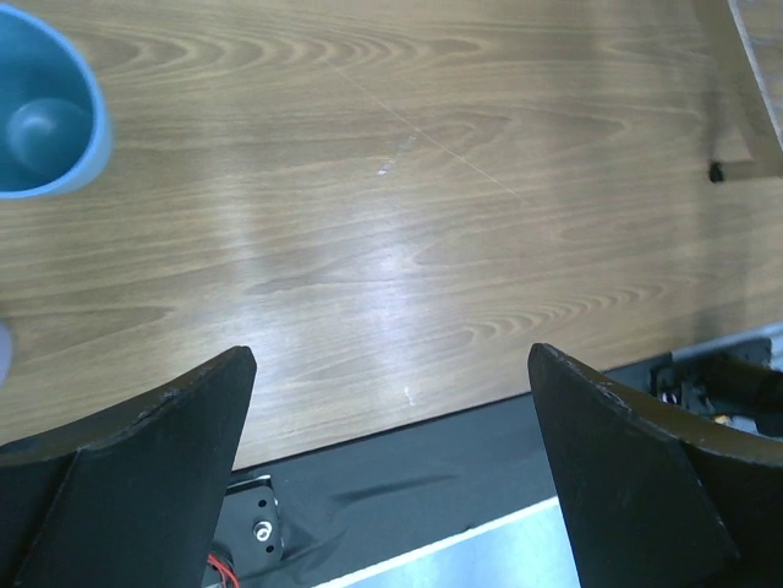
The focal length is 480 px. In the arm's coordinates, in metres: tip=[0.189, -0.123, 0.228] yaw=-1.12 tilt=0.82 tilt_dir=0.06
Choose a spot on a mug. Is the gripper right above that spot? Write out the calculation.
Mug: at (55, 121)
Going straight down, the gripper lands at: (279, 281)
Offset right in the picture ≈ -0.131 m
Offset up in the picture ≈ 0.104 m
Picture right, in the arm's axes = (cos(yaw), sin(yaw)) = (cos(-1.12), sin(-1.12)) = (0.436, -0.900)
Picture up, in the arm's axes = (-sin(yaw), cos(yaw)) = (0.900, 0.436)
Move = offset right × picture right + offset up × picture up = -0.131 × (0.436, -0.900) + 0.104 × (0.900, 0.436) = (0.036, 0.163) m
New position = tip + move = (0.189, -0.123) + (0.036, 0.163) = (0.225, 0.040) m
Length of the move = √(0.036² + 0.163²) = 0.167 m
Lined up (within 0.02 m)? 0.167 ≥ 0.02, so no
